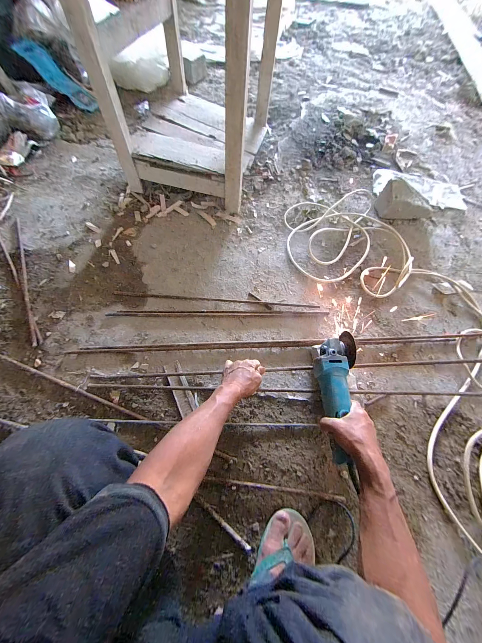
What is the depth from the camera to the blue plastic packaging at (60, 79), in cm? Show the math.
Edge pixels: (18, 40), (94, 112)
Actual size across the line of sight: about 53.0 cm
Apparent size = sqrt((94 - 18)^2 + (112 - 40)^2) = 105 px
Focal length: about 230 px
Distance = focal length * actual size / apparent size = 230 * 53.0 / 105 = 116.1 cm
